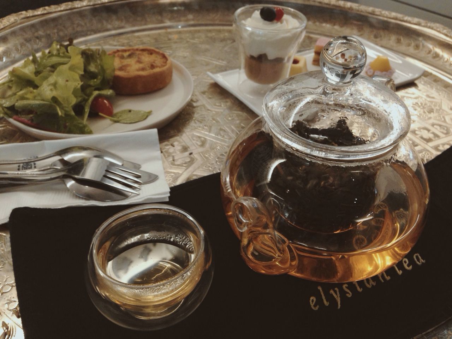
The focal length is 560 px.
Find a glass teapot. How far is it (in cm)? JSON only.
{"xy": [326, 176], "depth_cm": 32.4}
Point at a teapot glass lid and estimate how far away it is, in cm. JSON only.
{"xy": [337, 106], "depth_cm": 33.2}
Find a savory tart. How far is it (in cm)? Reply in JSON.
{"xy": [140, 70], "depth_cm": 57.5}
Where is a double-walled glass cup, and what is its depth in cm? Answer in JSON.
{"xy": [148, 267], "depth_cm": 35.0}
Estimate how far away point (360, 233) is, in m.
0.338
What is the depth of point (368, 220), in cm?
34.0
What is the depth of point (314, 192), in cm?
32.7
